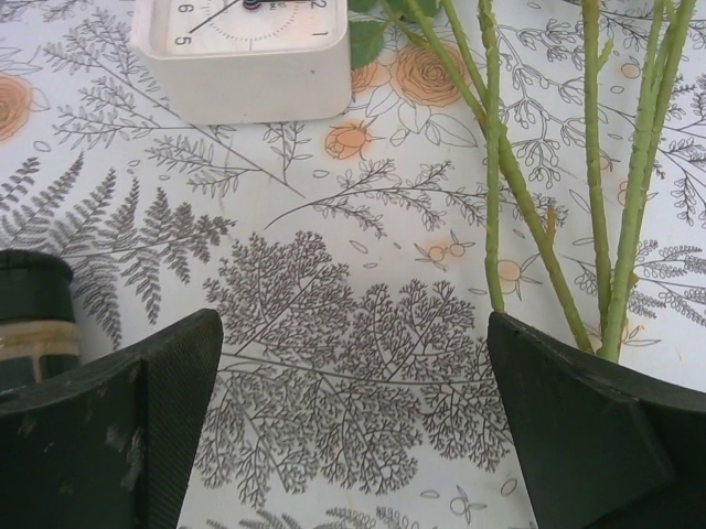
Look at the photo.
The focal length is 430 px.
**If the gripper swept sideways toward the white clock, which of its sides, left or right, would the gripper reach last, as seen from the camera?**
Left.

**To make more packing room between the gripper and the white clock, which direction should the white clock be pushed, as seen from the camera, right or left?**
Left.

